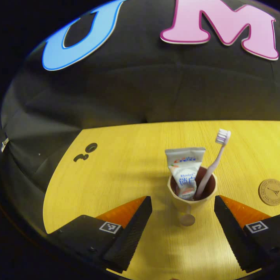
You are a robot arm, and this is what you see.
distance camera the counter at 120,171
Use cm. A rough figure will do. Write numbers in words.
Thirty-four centimetres
Estimate how far from the lens the coaster at 272,192 is. Use cm. A rough figure will do. Write numbers in words.
Fourteen centimetres
Say the depth of pixel 157,143. Use cm. A rough figure will do. Write numbers in words.
Forty centimetres
i need the depth for pixel 172,209
Use cm. A rough figure will do. Write numbers in words.
Twenty-two centimetres
Please tell me the depth of pixel 103,138 as seen from the camera. Use cm. A rough figure will do. Write numbers in words.
Forty-nine centimetres
